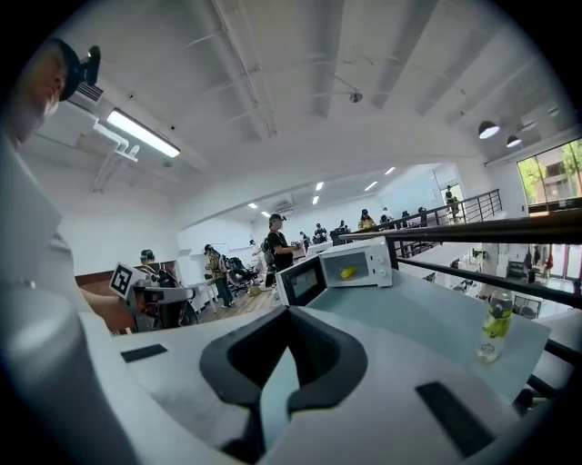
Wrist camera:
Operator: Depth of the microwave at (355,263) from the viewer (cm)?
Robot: 85.0 cm
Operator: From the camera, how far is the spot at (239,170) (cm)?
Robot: 251.2 cm
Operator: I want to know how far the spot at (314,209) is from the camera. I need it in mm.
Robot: 5330 mm
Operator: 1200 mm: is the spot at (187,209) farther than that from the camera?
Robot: Yes
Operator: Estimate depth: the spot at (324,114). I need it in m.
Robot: 2.280 m
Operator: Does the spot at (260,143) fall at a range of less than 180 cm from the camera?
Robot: No
